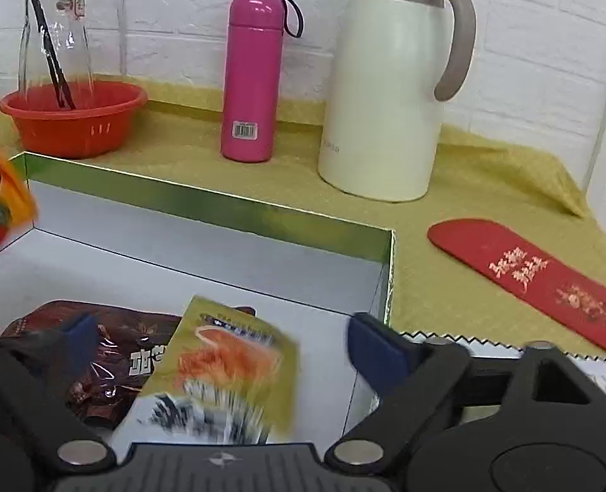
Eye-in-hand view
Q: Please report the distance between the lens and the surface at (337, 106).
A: 489 mm.
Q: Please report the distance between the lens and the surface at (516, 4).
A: 482 mm.
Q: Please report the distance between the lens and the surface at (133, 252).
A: 325 mm.
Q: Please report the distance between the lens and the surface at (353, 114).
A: 471 mm.
